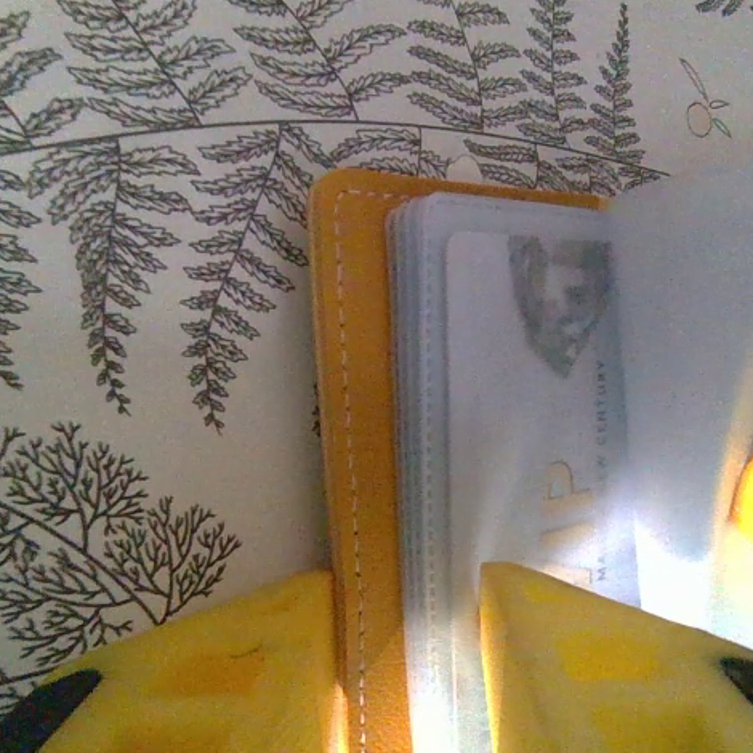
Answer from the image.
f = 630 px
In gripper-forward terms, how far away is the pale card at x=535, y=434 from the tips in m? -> The pale card at x=535, y=434: 0.016 m.
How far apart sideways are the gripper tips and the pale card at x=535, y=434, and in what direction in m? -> Maybe 0.020 m to the right.
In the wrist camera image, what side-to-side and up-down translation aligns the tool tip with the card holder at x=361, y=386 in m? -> Shift it 0.007 m to the left and 0.031 m up.
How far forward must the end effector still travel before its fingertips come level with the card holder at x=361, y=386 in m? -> It's 0.009 m.
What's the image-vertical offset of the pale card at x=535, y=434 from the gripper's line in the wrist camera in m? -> 0.019 m up in the tool frame.
